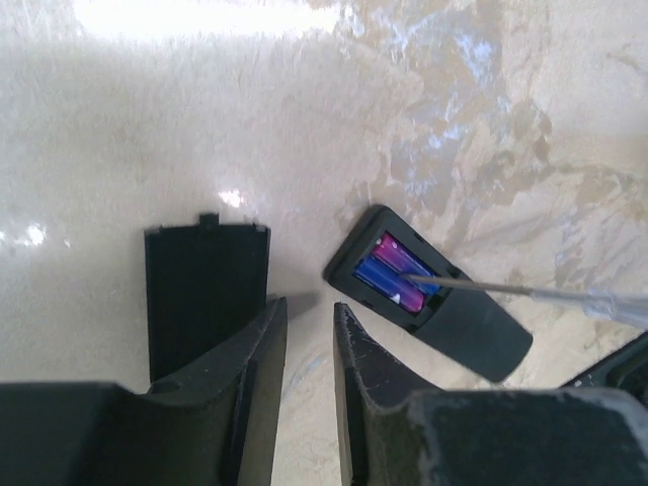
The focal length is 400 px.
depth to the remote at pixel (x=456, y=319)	19 cm
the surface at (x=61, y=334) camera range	12 cm
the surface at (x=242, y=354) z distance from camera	9 cm
